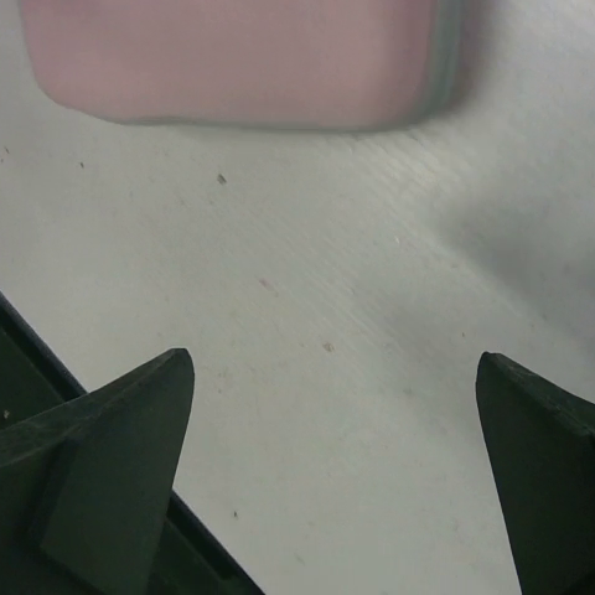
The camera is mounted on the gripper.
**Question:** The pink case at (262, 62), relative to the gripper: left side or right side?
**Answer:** left

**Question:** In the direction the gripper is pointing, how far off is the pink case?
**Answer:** 7.9 cm

